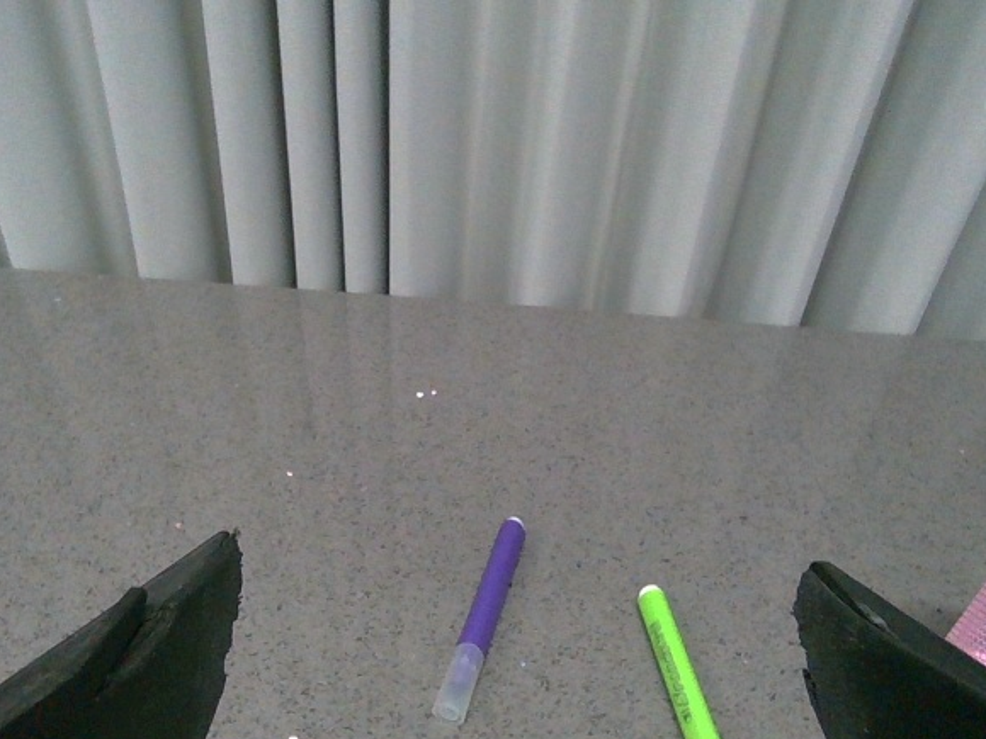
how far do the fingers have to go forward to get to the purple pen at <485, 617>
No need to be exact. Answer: 175 mm
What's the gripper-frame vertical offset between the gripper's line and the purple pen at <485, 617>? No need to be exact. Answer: down: 196 mm
